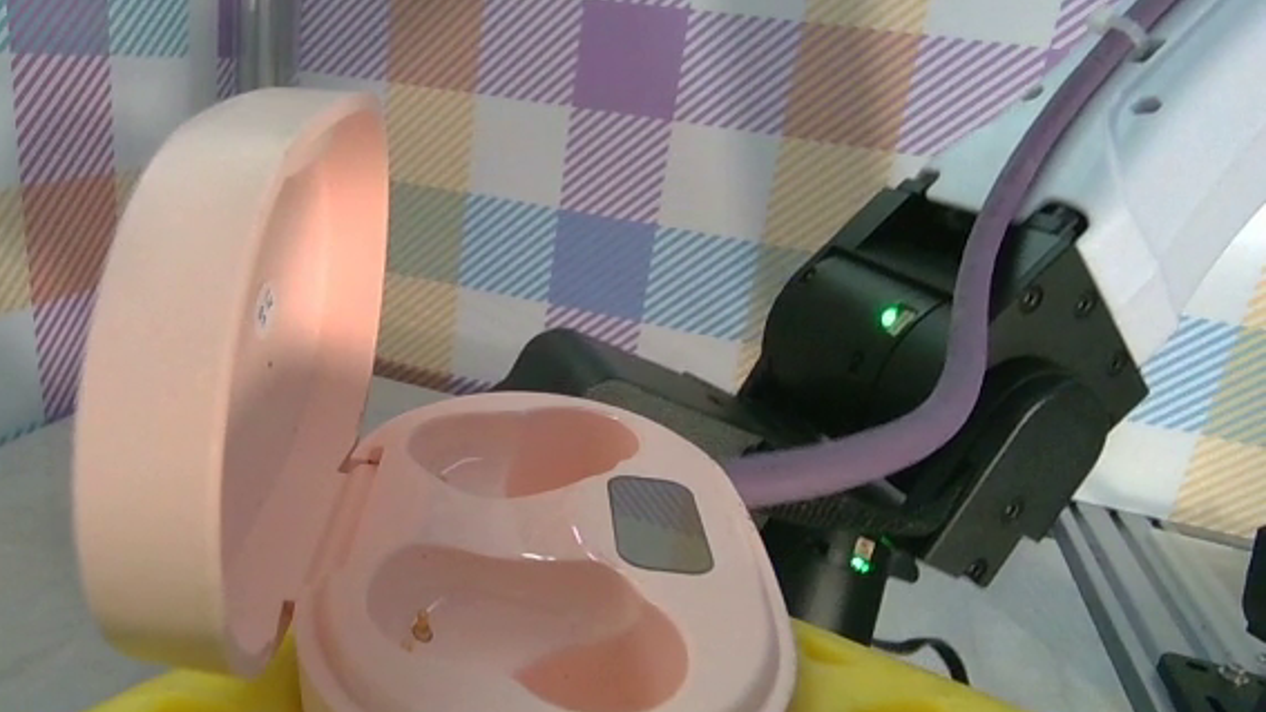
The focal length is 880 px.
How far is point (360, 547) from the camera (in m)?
0.07
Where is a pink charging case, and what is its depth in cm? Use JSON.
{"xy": [523, 590], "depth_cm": 6.8}
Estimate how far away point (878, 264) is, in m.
0.24
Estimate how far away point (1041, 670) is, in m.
0.49
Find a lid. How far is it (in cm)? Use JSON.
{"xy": [235, 306], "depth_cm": 5.0}
